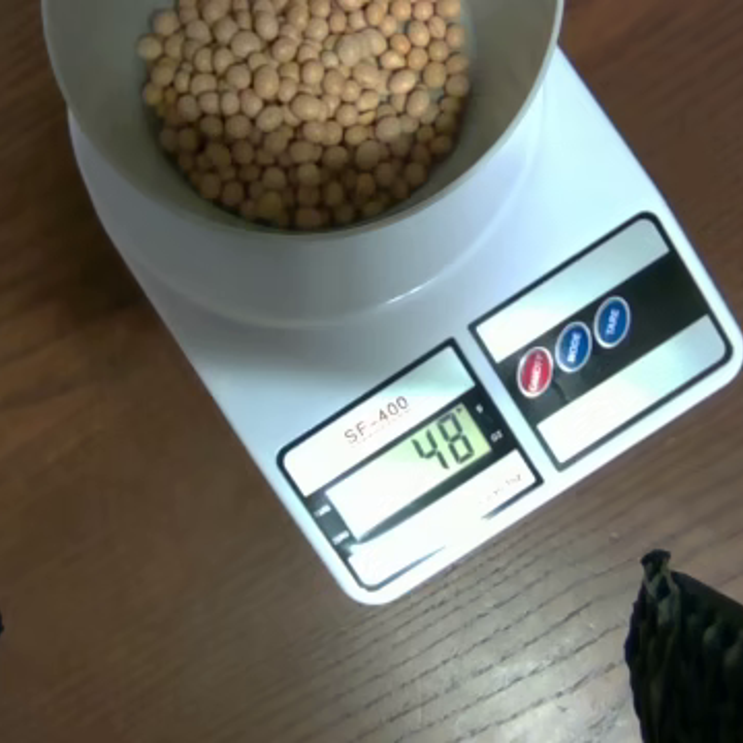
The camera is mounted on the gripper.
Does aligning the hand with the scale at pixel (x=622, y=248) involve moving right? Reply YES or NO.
YES
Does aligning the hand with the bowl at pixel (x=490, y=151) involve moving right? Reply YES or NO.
YES
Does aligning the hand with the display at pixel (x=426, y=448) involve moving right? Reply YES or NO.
YES
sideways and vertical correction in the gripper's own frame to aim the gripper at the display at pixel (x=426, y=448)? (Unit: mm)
Move the gripper 35 mm to the right and 43 mm down.
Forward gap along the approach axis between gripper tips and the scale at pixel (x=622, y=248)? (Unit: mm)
Roughly 133 mm.
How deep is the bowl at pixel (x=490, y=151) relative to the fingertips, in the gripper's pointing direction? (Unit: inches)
I'd say 3.2 in.
